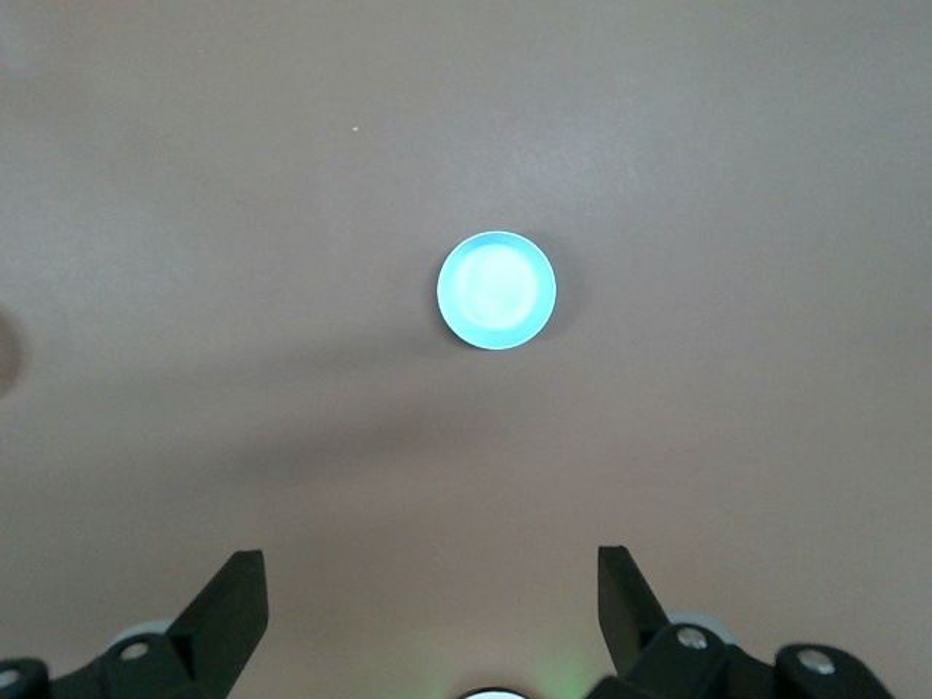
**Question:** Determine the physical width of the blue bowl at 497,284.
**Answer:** 12.5 cm

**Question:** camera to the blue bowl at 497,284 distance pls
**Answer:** 60.7 cm

